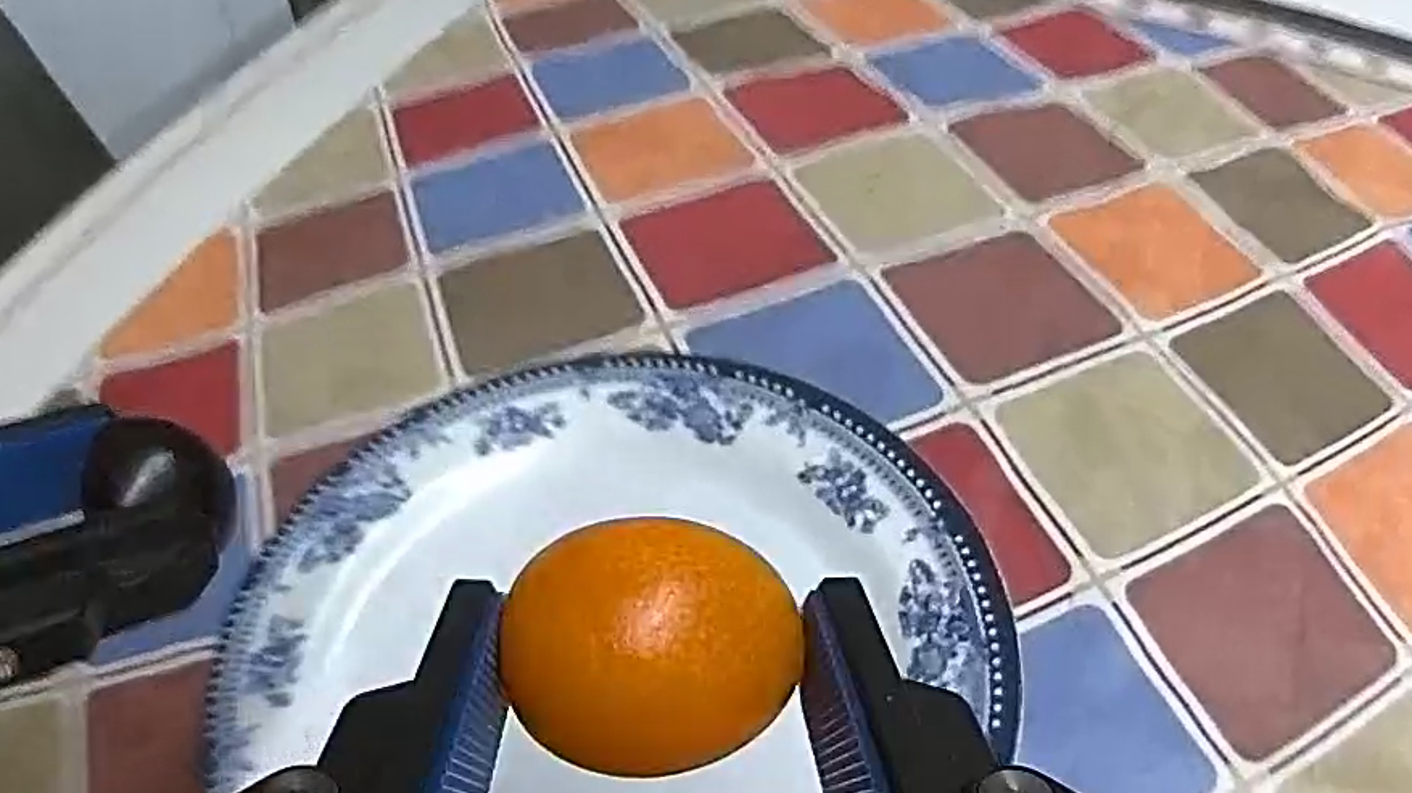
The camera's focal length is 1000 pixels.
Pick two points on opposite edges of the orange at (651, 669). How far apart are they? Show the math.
Physical span ≈ 3.0 cm
Opposite edges: (651, 518), (651, 776)
Span in the image = 776 − 518 = 258 px
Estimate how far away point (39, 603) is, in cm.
10.9
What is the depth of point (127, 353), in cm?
37.7
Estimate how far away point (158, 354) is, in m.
0.374
